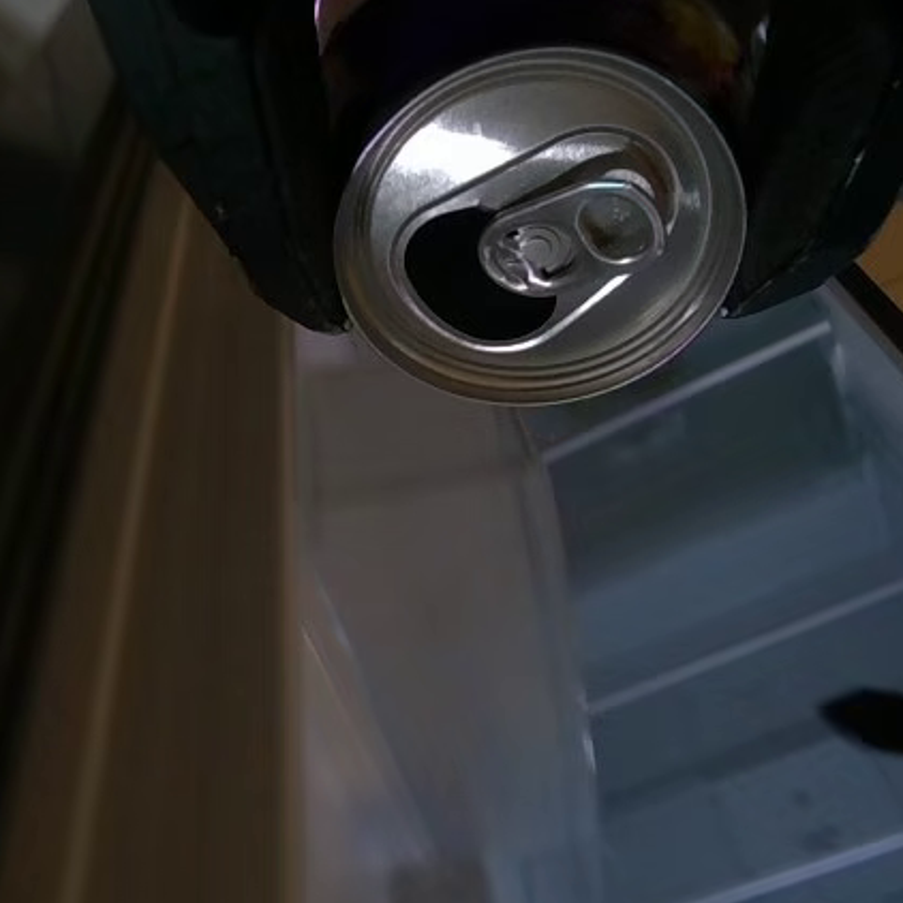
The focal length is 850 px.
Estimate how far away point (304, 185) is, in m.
0.08
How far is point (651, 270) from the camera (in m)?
0.09
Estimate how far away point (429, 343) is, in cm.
9.2
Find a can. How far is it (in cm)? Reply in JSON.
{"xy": [533, 60], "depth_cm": 7.4}
